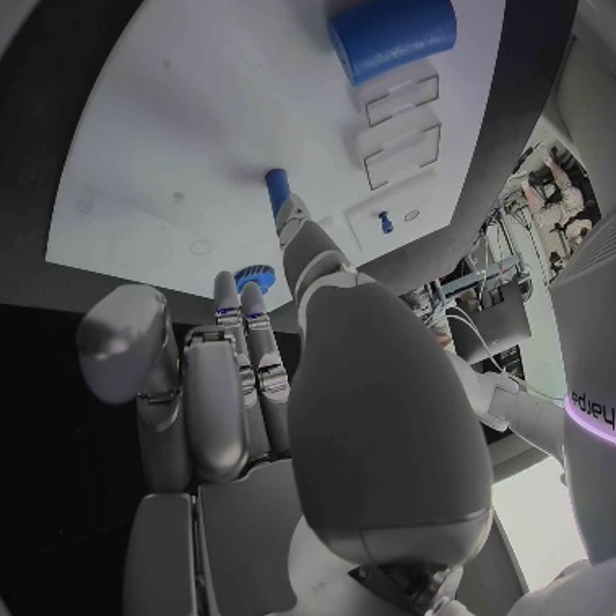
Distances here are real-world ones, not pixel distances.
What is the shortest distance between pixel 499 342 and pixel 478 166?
1441 millimetres

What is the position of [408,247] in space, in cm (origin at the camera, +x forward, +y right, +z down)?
(39.1, 19.2, -9.4)

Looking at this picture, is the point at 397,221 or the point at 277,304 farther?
the point at 277,304

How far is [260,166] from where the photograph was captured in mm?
157

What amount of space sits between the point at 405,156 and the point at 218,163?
0.149m

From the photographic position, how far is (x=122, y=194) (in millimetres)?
122

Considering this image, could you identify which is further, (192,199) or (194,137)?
(192,199)

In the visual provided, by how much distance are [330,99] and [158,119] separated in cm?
10.8

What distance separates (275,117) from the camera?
0.412ft

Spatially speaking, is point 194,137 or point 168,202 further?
point 168,202

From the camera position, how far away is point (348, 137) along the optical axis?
6.10 inches

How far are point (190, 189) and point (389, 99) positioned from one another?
15.3cm

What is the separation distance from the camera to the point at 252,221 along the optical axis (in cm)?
21.1

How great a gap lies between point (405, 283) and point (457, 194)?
353mm

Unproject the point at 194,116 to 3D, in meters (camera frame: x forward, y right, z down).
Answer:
(0.105, -0.068, -0.094)

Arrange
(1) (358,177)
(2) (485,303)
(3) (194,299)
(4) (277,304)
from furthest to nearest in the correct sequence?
(2) (485,303)
(4) (277,304)
(3) (194,299)
(1) (358,177)

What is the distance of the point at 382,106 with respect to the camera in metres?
0.124

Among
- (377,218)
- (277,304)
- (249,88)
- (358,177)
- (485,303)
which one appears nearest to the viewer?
(249,88)

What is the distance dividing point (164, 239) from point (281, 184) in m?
0.125

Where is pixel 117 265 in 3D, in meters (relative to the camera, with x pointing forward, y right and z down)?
(0.187, -0.207, -0.041)

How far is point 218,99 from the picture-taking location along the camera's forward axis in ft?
0.336

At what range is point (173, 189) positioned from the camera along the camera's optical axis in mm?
142

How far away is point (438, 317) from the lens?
127.8cm
